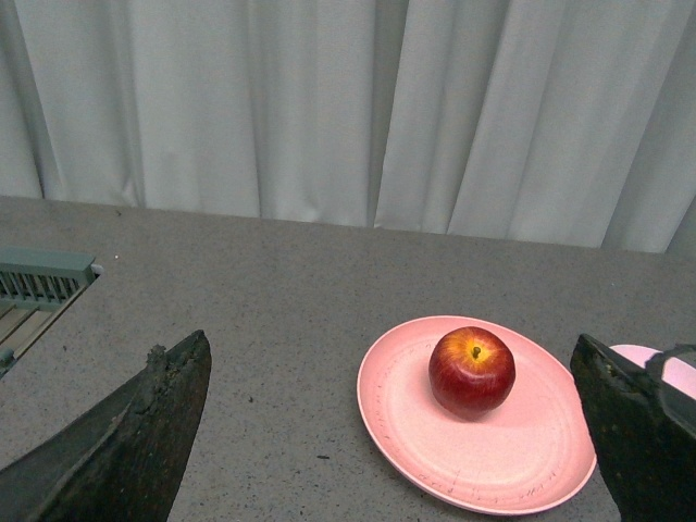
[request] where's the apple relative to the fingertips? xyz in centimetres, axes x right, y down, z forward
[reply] (10.3, 6.9, 29.3)
